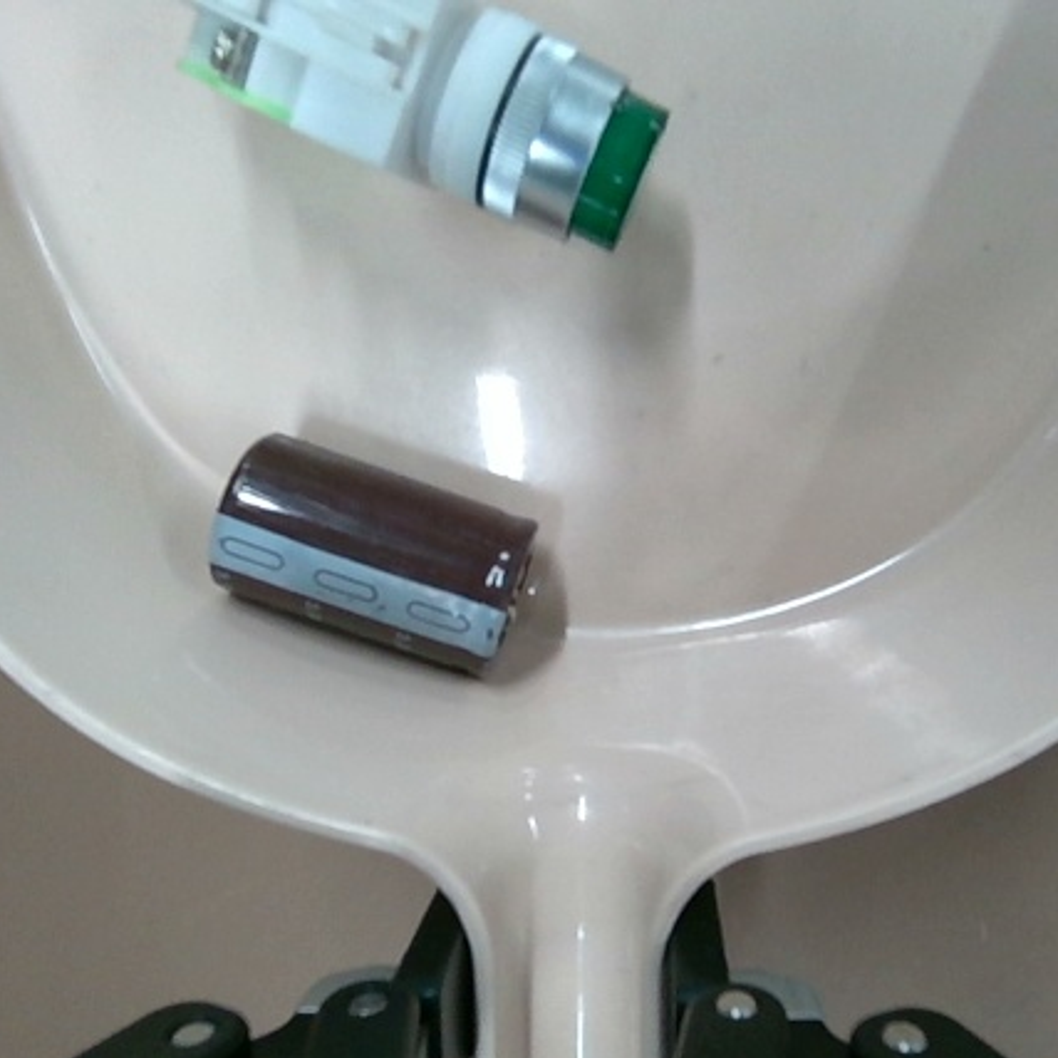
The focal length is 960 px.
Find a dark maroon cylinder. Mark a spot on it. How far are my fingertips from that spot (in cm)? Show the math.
Where the fingertips would meet: at (574, 968), depth: about 16.4 cm
Dark maroon cylinder: at (375, 553), depth: about 24.1 cm
Forward = object depth - fingertip depth = 24.1 - 16.4 = 7.7 cm
Right of the fingertips: about -5.5 cm
Down from the fingertips: about -7.5 cm
Distance = sqrt(forward^2 + right^2 + down^2) = sqrt(7.7^2 + (-5.5)^2 + (-7.5)^2) = 12.1 cm
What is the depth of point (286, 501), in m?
0.23
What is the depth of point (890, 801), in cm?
21.4
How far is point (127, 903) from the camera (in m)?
0.29
